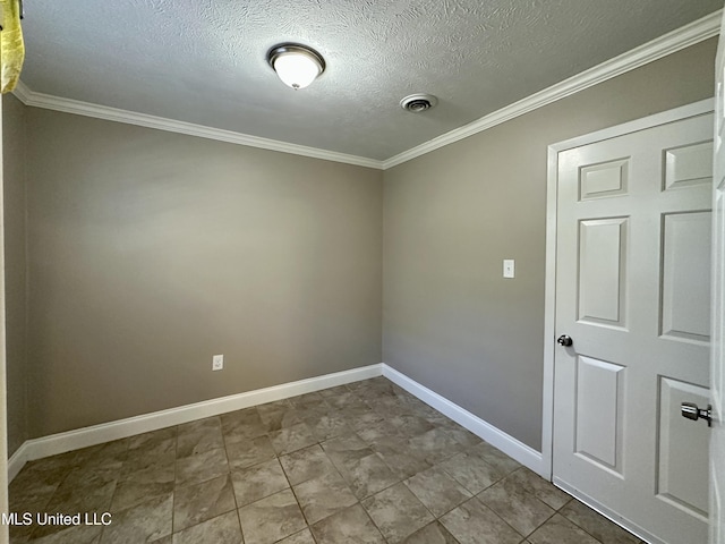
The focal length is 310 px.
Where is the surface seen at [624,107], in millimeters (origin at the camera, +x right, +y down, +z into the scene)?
(1341, -843, 1580)

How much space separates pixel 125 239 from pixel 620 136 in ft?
10.3

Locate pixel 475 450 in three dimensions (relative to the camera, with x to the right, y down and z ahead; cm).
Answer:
(79, 125, 216)

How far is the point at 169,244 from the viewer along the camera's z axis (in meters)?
2.37

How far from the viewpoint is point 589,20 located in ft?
4.41

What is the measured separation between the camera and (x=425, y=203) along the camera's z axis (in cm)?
279

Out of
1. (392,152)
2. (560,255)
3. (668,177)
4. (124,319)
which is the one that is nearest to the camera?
(668,177)

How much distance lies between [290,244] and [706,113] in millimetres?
2672

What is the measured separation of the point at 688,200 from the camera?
1374 millimetres

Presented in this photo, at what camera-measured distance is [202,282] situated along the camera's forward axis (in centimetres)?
250

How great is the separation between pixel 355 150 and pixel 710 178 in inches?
93.0

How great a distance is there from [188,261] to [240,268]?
39cm

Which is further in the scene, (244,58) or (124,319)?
(124,319)

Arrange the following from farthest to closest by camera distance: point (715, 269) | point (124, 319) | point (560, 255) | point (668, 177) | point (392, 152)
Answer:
point (392, 152) → point (124, 319) → point (560, 255) → point (668, 177) → point (715, 269)

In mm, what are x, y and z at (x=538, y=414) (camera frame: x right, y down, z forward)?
(1116, 901, 1958)

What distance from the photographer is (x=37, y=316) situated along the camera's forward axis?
2016mm

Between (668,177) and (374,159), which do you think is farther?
(374,159)

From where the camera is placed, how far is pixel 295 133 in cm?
254

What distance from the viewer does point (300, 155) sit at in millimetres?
2877

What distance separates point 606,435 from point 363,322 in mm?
2118

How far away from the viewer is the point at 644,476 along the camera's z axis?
151 cm

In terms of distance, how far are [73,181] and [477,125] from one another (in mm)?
2845

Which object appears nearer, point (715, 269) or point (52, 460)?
point (715, 269)
